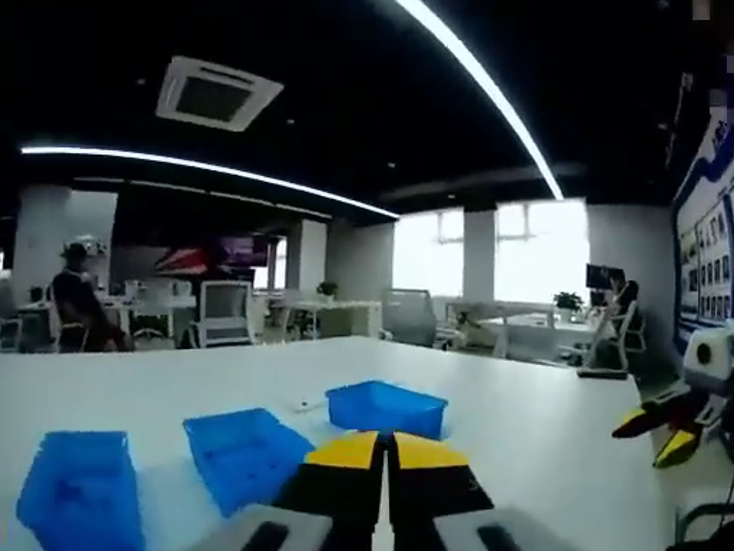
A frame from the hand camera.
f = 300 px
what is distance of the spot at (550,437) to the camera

The depth is 0.36 meters.

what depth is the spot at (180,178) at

Maybe 3.72 meters.

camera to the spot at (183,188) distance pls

Approximately 3.95 meters.

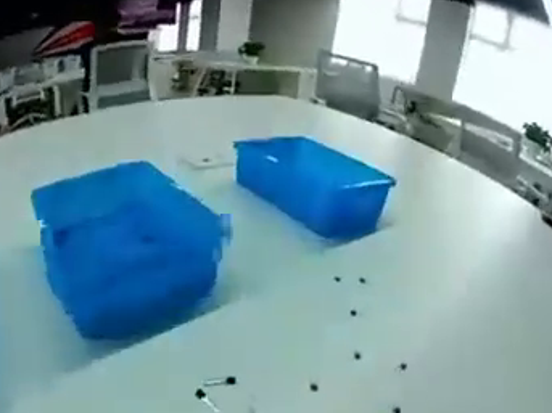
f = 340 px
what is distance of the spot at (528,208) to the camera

The depth is 0.66 meters.

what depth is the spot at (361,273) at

Maybe 0.29 meters.

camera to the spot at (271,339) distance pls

Approximately 0.21 meters.

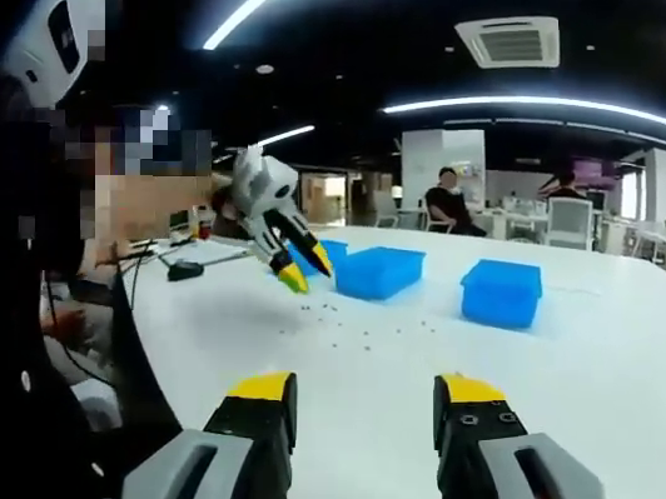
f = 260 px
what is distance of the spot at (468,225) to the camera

The depth is 2.53 meters.

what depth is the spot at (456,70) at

Maybe 2.30 meters.

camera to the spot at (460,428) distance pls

Approximately 0.06 meters.

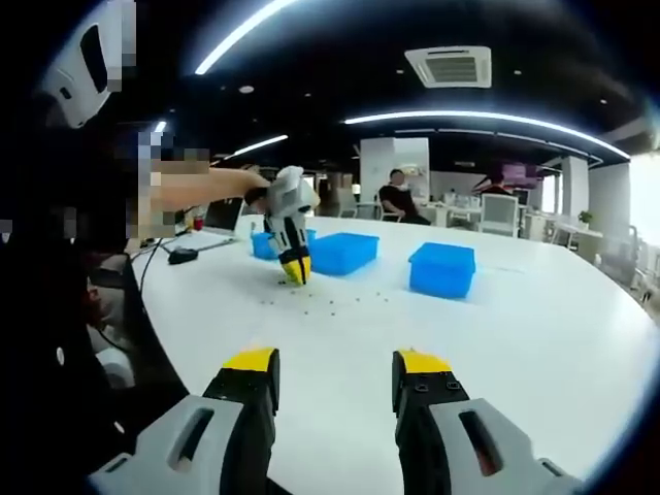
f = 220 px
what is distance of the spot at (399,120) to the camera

The depth is 3.76 meters.

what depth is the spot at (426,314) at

Maybe 0.29 meters.

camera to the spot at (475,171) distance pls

Approximately 3.98 meters.

